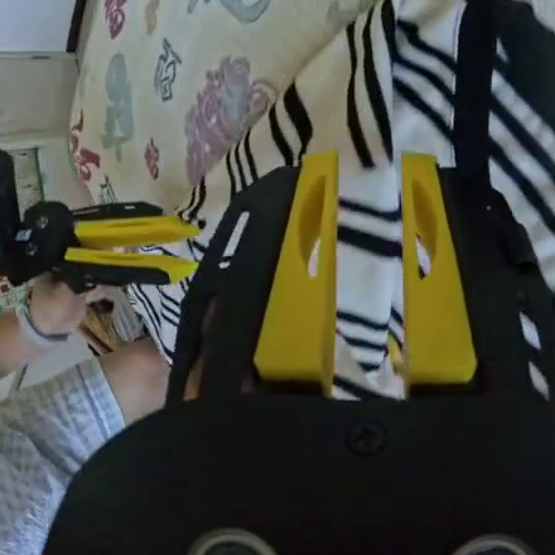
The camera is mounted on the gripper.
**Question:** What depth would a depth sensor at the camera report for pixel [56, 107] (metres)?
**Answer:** 1.573 metres

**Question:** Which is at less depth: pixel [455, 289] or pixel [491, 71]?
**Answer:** pixel [455, 289]

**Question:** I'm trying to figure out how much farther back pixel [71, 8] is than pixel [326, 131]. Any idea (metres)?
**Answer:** 1.313 metres

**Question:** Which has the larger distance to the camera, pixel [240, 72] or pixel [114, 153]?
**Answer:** pixel [114, 153]

